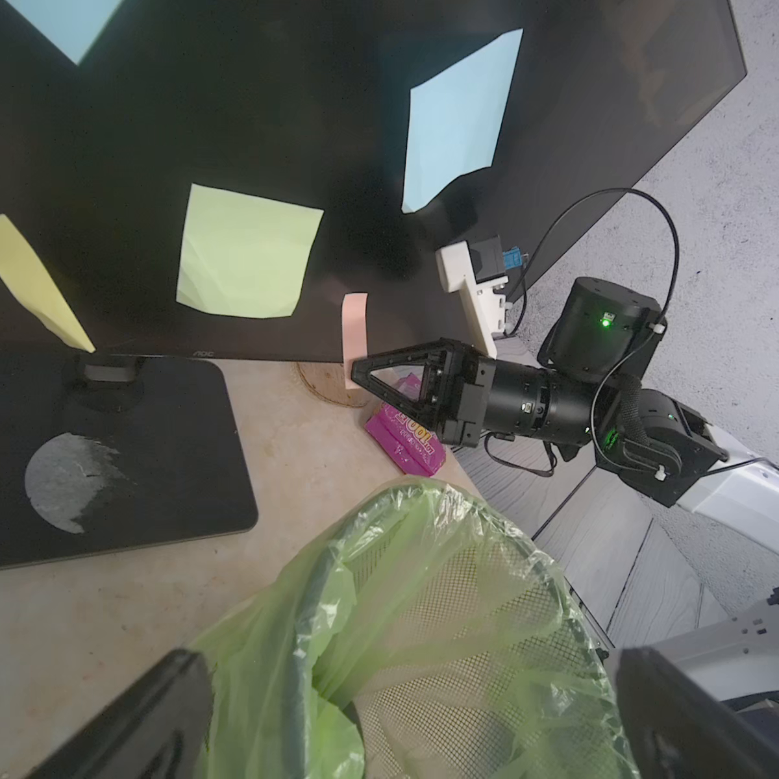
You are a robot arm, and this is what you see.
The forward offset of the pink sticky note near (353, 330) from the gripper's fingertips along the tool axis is 0.286 metres.
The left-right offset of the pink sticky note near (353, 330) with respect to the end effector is 0.033 metres left.
